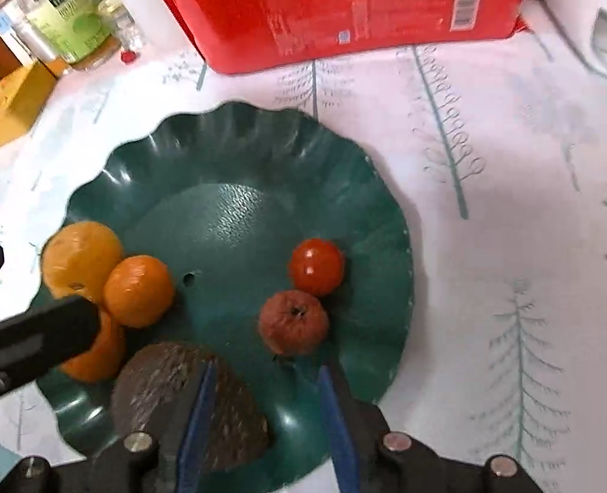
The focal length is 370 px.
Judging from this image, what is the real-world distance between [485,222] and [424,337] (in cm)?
7.6

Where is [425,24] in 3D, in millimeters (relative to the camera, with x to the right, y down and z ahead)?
(98, -172, 235)

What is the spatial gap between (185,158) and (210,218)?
5.0cm

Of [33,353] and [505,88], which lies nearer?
[33,353]

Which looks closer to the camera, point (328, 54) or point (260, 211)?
point (260, 211)

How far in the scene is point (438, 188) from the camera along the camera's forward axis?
20.6 centimetres

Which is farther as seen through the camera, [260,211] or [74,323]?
[260,211]

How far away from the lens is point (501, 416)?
15.0 centimetres

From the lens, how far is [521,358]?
16.0cm

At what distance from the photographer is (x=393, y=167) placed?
0.217 m

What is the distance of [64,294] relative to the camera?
180 millimetres

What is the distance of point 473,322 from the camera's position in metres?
0.173

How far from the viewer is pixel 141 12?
0.281m

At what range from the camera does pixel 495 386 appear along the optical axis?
157mm

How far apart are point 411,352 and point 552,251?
105 millimetres

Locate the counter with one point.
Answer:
(534, 225)

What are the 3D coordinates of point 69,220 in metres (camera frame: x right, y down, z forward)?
(-0.166, -0.022, 0.223)

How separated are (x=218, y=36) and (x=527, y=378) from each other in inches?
11.55
